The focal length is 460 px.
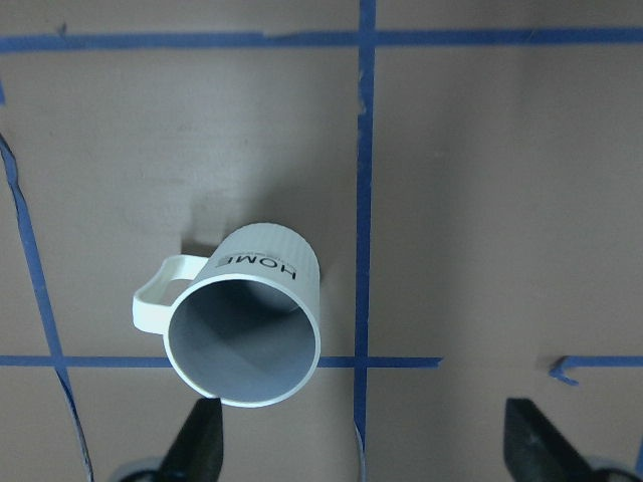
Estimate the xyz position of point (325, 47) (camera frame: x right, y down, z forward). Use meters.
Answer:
(0.000, -0.106, 0.255)

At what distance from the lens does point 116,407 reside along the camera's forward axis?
1.162 ft

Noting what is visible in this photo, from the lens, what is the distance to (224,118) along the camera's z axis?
0.272m

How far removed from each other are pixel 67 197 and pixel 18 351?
0.134 metres

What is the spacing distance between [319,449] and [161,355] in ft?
0.463

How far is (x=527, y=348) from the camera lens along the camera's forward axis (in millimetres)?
324

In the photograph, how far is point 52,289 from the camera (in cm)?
31.8

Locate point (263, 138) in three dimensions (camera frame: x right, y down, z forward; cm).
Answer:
(-3.7, -6.0, 27.4)

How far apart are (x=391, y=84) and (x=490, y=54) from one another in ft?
0.183

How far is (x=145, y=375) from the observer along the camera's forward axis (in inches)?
13.53

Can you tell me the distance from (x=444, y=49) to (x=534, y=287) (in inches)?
6.40

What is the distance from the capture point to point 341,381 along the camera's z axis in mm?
341

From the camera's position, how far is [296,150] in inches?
10.87

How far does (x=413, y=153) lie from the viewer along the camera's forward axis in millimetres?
275

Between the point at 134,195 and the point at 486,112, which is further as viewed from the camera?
the point at 134,195

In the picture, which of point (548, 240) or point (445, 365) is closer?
point (548, 240)

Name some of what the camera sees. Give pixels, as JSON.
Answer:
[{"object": "cup", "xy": [246, 331]}]

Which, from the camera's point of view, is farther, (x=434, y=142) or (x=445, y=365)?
(x=445, y=365)
